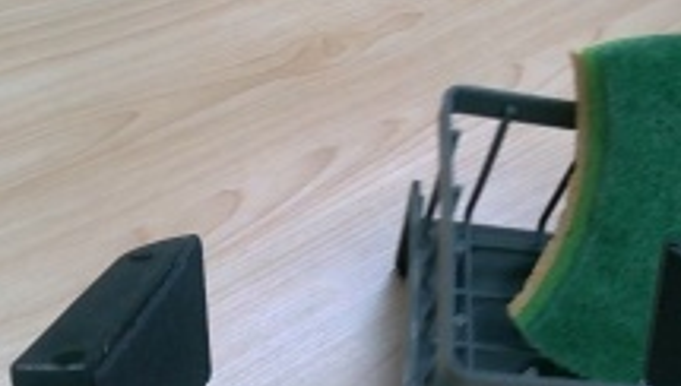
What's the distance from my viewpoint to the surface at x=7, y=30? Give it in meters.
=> about 0.345 meters
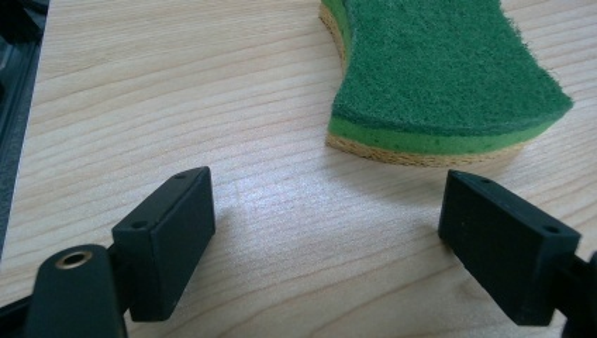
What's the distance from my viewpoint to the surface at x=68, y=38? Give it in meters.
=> about 0.148 meters
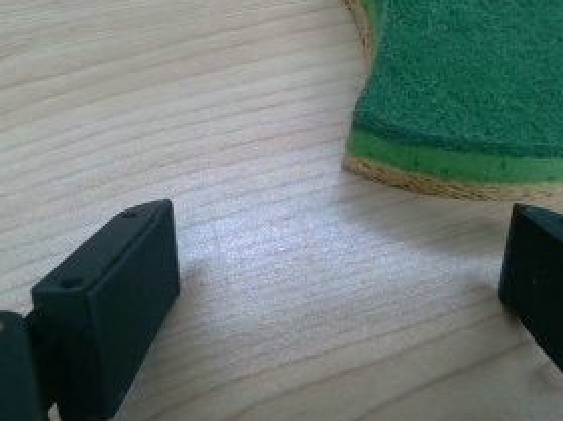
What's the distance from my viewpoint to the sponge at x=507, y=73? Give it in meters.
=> about 0.098 meters
